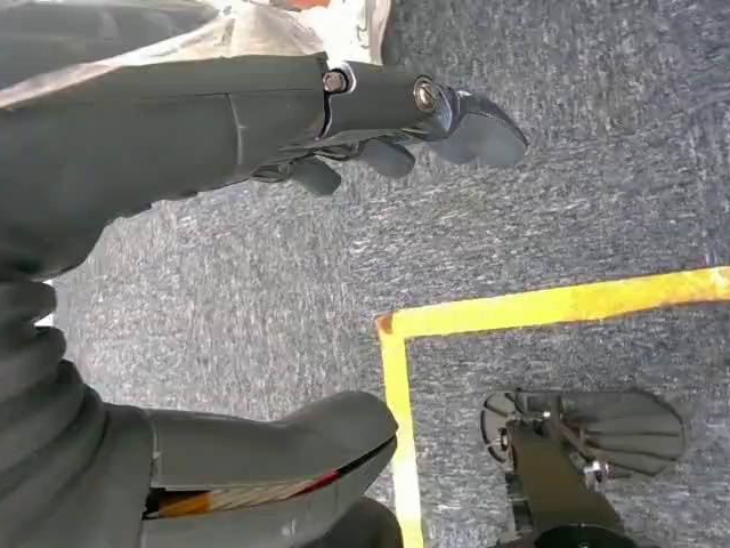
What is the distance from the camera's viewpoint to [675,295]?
492 mm

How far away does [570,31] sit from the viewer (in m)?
0.571

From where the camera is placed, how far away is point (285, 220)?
787 mm

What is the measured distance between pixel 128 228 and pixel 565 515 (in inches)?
38.47

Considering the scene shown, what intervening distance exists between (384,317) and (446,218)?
0.162 m

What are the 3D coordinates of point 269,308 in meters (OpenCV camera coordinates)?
(-0.152, 0.056, 0.797)

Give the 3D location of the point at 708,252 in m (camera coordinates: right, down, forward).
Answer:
(0.355, -0.022, 0.480)

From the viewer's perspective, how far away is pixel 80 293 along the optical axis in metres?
1.095

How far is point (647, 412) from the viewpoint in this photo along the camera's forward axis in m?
0.492

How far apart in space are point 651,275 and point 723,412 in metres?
0.152

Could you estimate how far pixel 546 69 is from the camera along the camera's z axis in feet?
1.919

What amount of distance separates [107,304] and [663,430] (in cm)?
101.3

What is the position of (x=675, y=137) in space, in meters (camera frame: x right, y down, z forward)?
(0.335, -0.147, 0.503)

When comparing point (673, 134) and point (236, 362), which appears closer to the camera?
point (673, 134)

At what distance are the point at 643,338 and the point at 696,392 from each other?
0.071 metres

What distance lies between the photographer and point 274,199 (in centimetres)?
80.3

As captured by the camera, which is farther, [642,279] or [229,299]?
[229,299]

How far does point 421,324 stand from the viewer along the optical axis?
2.148ft

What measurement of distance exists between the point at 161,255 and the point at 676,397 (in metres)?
0.865

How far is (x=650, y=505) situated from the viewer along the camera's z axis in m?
0.494

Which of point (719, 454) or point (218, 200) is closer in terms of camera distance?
point (719, 454)
